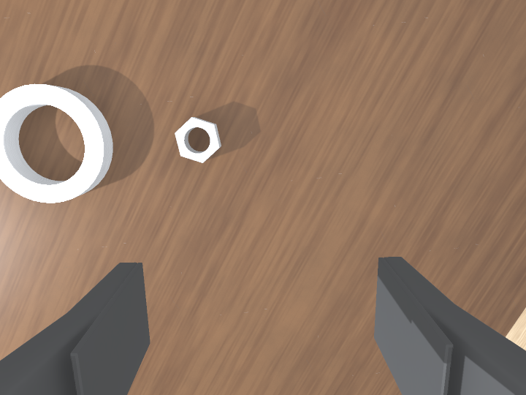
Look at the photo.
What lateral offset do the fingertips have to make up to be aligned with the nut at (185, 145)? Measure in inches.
Around 2.8 in to the left.

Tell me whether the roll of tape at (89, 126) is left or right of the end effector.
The answer is left.

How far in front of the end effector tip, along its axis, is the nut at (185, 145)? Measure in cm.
28.5 cm from the fingertips.

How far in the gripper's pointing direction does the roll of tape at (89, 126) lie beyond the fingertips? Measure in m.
The roll of tape at (89, 126) is 0.280 m ahead.

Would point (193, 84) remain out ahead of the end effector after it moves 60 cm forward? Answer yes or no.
no

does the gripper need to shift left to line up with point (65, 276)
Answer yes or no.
yes

